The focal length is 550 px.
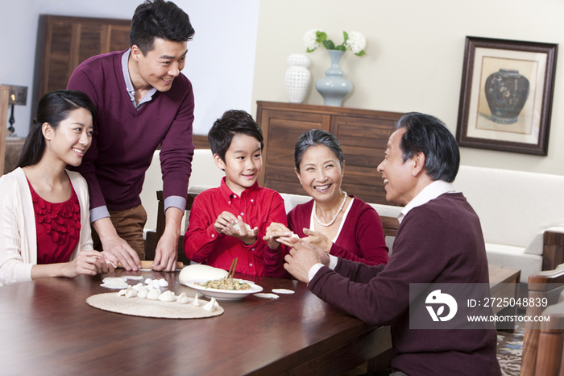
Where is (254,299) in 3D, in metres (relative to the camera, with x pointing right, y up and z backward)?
(-0.08, -0.32, -1.56)

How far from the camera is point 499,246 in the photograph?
434 cm

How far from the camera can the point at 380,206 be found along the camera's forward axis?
2.97 meters

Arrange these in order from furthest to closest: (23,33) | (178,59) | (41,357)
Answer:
(23,33) > (178,59) > (41,357)

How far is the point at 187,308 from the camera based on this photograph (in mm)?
1395

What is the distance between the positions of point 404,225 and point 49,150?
122 centimetres

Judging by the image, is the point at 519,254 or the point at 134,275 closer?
the point at 134,275

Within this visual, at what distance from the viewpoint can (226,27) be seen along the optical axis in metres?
6.77

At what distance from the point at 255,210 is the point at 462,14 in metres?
4.16

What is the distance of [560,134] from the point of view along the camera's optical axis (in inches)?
208

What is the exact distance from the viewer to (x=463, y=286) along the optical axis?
1410 millimetres

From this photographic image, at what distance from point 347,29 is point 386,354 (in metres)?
3.96

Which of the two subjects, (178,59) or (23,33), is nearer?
(178,59)

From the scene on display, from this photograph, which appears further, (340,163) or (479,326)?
(340,163)

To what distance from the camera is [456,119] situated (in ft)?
18.1

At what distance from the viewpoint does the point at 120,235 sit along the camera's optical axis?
2.34 meters

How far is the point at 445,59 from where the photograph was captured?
5484 mm

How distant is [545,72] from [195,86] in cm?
396

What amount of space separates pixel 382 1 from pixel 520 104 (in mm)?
1692

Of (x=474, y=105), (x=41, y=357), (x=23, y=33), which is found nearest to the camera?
(x=41, y=357)

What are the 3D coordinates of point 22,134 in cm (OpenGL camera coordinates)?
(-361, 74, -769)

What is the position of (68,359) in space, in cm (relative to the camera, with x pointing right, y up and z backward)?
(-39, -31, -101)

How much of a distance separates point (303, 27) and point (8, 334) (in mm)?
5112
